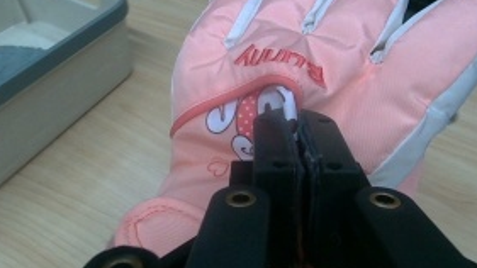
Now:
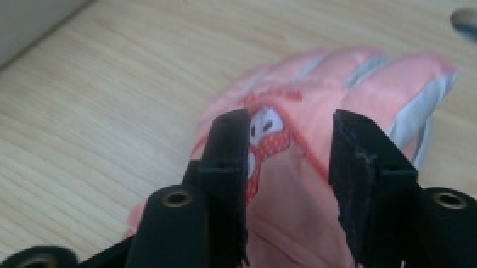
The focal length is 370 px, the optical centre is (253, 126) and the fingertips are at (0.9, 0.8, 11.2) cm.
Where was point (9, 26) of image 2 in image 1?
[54, 116]
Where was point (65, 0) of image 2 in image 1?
[95, 91]
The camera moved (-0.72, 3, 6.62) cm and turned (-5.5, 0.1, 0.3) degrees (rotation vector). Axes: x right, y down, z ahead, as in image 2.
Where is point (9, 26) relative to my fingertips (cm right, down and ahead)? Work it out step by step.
In image 1: (54, 116)
Lens distortion: small
With the camera's turn undone = (54, 116) rotated by (5.5, -0.1, -0.3) degrees = (52, 81)
Parallax in y = 81 - 26 = 55 px
Pixels from centre = 81 - 126 = -45 px
Depth = (focal length * move down - pixels from centre * move ahead) / parallax = (370 * 3 - (-45) * 6.62) / 55 = (1110 - (-297.9)) / 55 = 1407.9 / 55 = 25.6 cm
Right of the camera: about -17.1 cm
Down from the camera: about -7.0 cm
From the fingertips = (right, down, depth) - fingertips = (-17.1, -7.0, 25.6) - (0.9, 0.8, 11.2) = (-18.0, -7.8, 14.4) cm
Would closing now pinch that exact spot? no
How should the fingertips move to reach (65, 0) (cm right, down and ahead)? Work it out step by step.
In image 1: (95, 91)
Lens distortion: small
With the camera's turn undone = (95, 91) rotated by (5.5, -0.1, -0.3) degrees = (92, 56)
Parallax in y = 56 - 0 = 56 px
Pixels from centre = 56 - 126 = -70 px
Depth = (focal length * move down - pixels from centre * move ahead) / parallax = (370 * 3 - (-70) * 6.62) / 56 = (1110 - (-463.4)) / 56 = 1573.4 / 56 = 28.1 cm
Right of the camera: about -14.5 cm
Down from the camera: about -9.6 cm
From the fingertips = (right, down, depth) - fingertips = (-14.5, -9.6, 28.1) - (0.9, 0.8, 11.2) = (-15.4, -10.4, 16.9) cm
Would closing now pinch that exact spot? no
